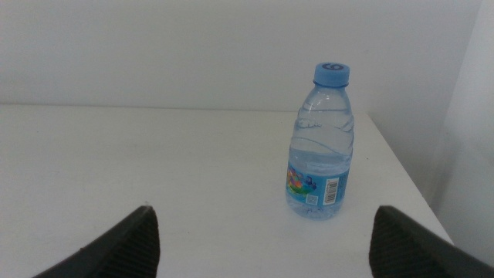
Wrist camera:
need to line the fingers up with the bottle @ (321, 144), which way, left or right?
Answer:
Right.
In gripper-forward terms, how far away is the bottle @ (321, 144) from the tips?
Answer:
0.217 m.
